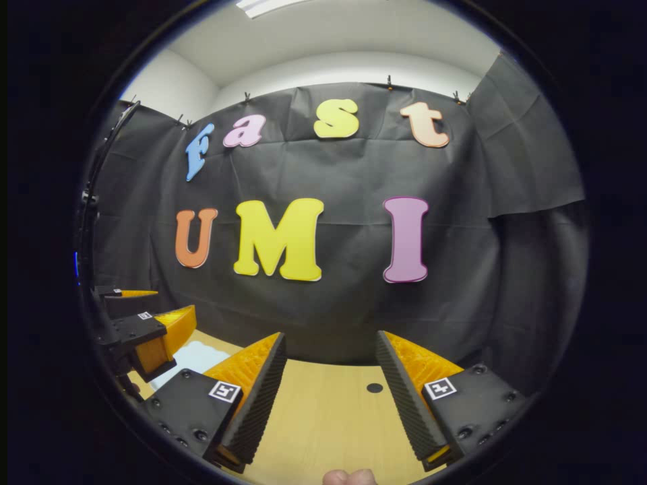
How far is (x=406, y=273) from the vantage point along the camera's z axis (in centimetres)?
68.0

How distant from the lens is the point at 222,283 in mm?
779

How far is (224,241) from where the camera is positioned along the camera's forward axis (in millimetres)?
791

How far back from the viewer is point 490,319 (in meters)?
0.646

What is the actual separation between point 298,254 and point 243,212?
271mm

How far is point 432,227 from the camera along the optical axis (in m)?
0.677

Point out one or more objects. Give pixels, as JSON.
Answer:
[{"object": "suitcase", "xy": [195, 353]}]

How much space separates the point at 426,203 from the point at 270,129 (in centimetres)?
67.8

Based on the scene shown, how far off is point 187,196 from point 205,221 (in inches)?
6.15

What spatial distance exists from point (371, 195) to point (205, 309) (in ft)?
2.589

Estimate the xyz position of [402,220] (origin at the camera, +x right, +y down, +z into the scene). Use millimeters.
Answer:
(253, -85, 685)

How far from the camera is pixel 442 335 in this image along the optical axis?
26.34 inches

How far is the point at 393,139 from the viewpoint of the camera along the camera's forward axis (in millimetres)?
701

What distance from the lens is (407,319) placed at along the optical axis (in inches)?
27.26

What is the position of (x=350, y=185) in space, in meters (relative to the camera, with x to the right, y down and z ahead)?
(0.091, -0.219, 0.720)
